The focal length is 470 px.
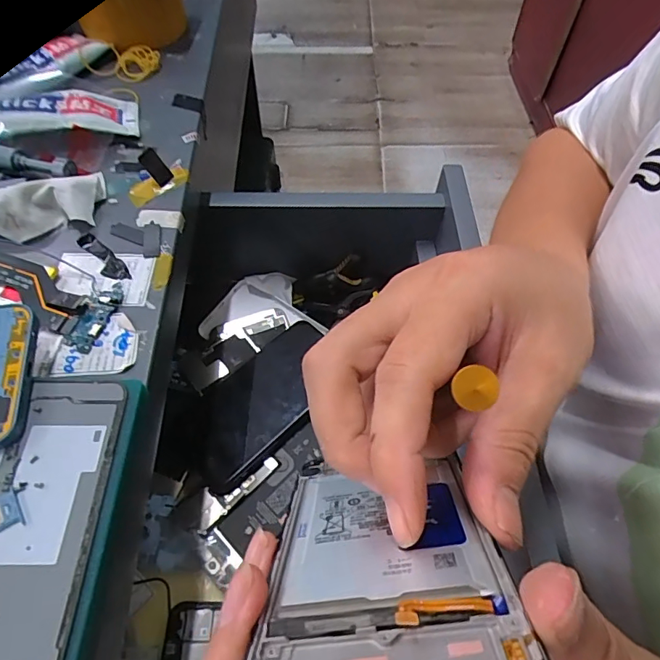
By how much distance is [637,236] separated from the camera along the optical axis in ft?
0.74

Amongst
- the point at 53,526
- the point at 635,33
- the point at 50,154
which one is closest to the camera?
the point at 53,526

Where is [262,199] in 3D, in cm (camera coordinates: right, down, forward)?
(-5.8, -11.3, 40.5)

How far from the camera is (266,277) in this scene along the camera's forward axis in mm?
470

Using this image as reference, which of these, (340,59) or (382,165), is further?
(340,59)

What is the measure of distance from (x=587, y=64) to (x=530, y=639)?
5.122ft

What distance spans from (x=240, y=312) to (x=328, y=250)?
0.10 m

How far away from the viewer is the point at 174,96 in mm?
399

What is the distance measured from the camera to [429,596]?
12.6 centimetres

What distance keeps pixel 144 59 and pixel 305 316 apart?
0.890 ft

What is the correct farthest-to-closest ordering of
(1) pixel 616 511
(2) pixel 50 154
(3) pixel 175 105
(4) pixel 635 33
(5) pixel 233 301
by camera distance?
(4) pixel 635 33, (5) pixel 233 301, (3) pixel 175 105, (2) pixel 50 154, (1) pixel 616 511

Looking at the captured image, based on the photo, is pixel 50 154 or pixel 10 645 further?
pixel 50 154

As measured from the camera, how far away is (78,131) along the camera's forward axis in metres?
0.35

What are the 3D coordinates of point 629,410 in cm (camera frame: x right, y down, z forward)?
(14.1, 3.8, 22.1)

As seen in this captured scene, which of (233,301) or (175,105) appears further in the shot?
(233,301)

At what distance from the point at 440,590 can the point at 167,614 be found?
26.7 cm

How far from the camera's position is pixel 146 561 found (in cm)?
33.3

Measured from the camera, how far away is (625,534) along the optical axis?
222mm

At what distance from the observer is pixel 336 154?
1478mm

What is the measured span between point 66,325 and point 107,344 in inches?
1.14

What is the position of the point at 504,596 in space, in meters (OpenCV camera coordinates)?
(0.046, 0.070, 0.124)

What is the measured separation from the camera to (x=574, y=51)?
1.27 m

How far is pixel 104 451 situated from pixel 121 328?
0.08 m
